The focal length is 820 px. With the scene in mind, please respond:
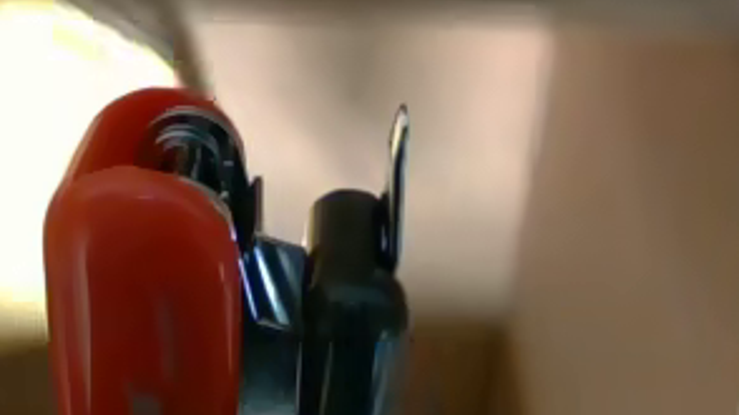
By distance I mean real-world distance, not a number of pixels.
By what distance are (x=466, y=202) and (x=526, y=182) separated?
0.57 inches

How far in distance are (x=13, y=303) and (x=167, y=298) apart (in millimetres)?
147

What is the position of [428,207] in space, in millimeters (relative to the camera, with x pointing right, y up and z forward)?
(13, 0, 203)

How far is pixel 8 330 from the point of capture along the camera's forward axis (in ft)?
0.645

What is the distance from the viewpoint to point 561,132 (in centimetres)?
18.8

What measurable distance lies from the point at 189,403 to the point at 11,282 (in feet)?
0.463

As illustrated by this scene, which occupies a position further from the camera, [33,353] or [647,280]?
[33,353]

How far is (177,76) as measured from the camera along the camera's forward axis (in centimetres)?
18.1

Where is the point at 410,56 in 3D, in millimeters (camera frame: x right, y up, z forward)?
(8, 34, 190)

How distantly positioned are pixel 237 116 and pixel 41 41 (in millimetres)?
47

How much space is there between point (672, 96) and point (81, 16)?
0.115 meters

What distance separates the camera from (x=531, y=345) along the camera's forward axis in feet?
0.656

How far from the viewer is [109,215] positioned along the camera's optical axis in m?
0.060

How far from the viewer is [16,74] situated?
0.556 ft

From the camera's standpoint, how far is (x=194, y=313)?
0.063m

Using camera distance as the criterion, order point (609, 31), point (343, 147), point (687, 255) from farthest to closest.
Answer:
point (343, 147) > point (609, 31) > point (687, 255)

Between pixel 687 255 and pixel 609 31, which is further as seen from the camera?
pixel 609 31

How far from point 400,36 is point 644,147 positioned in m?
0.060

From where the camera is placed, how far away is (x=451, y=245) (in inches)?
8.16

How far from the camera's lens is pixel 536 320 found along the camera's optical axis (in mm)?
197

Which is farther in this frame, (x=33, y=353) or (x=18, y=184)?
(x=33, y=353)

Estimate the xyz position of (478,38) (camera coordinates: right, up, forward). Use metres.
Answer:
(0.023, 0.037, 0.191)

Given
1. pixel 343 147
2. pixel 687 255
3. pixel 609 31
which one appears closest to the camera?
pixel 687 255
